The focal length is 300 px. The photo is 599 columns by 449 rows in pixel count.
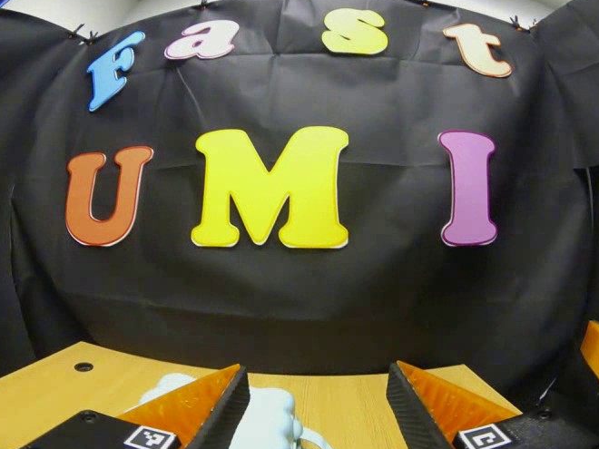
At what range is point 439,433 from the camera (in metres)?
0.056

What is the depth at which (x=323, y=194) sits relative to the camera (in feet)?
2.032

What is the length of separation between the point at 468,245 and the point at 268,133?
56.2 centimetres

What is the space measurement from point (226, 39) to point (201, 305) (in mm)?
804

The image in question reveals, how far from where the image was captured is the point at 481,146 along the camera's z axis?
0.609 metres

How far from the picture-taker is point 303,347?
0.606 m

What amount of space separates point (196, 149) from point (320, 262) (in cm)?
41.2

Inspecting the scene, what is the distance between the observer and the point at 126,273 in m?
0.604

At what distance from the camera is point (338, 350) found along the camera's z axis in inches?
23.86

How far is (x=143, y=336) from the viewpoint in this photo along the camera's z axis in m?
0.601

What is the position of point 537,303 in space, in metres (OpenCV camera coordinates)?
(0.683, 0.247, 0.589)

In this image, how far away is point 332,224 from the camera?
2.019 ft

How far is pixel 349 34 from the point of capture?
0.642 m

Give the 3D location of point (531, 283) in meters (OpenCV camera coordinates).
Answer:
(0.643, 0.176, 0.595)

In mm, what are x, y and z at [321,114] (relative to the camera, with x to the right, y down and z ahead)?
(48, -297, 638)

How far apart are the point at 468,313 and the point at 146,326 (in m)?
0.811

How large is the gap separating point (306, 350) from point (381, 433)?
0.961ft

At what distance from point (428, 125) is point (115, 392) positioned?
97.9 centimetres

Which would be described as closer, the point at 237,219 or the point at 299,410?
the point at 299,410

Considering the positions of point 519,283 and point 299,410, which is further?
point 519,283
